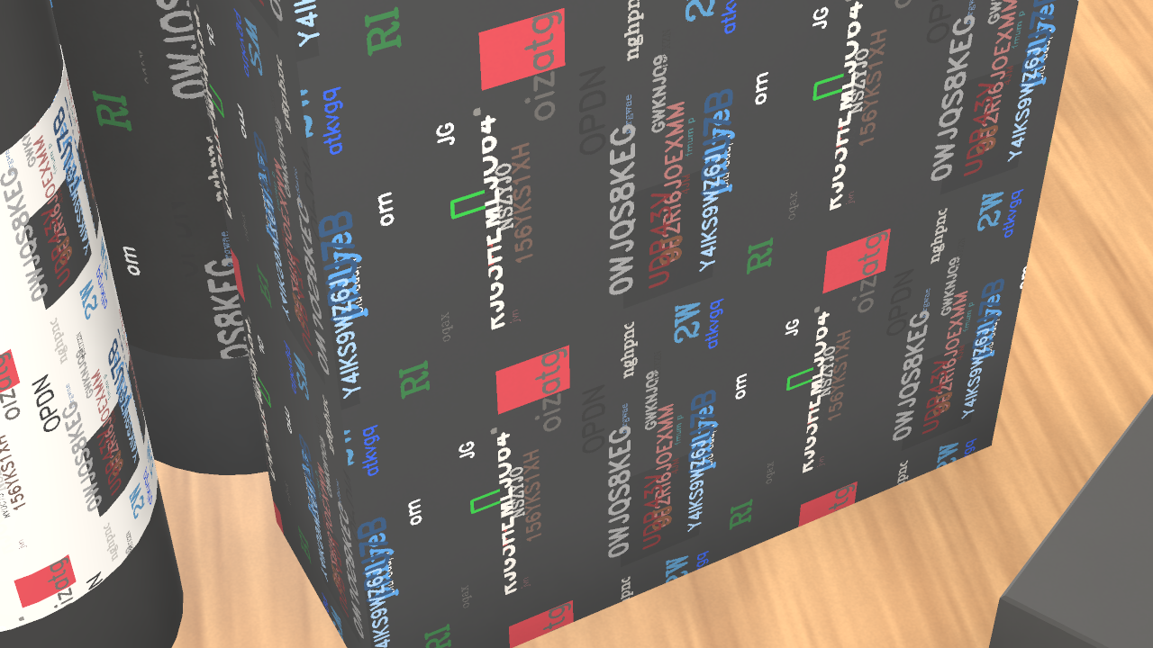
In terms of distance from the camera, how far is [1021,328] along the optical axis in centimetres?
51.3

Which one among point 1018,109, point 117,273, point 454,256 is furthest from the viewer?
point 117,273

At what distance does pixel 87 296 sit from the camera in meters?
0.360

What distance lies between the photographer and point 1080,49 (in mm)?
617

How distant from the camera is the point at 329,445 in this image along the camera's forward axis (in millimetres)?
377

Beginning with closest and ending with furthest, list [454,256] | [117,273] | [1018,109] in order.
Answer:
[454,256], [1018,109], [117,273]

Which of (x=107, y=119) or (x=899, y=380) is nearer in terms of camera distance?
(x=107, y=119)

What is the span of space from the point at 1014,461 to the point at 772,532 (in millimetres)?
69

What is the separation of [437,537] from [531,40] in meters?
0.118

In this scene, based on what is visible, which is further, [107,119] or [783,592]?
[783,592]

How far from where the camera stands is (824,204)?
1.279 feet

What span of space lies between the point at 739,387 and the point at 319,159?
130 millimetres

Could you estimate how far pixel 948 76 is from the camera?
385 millimetres

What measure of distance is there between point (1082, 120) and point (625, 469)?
9.86 inches

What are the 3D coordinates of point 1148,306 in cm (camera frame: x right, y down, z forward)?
(16.0, -0.5, 51.9)

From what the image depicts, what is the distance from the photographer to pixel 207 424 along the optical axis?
0.461 meters

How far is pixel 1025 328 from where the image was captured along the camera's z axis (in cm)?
51.3

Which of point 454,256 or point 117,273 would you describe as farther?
point 117,273

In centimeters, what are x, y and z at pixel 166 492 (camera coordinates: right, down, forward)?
(-10.3, 4.3, 46.9)

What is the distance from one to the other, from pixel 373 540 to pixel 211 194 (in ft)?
0.292

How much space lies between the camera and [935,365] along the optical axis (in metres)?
0.444

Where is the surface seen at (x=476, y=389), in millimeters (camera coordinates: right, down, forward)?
(-20, 13, 372)

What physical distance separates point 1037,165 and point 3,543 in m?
0.236
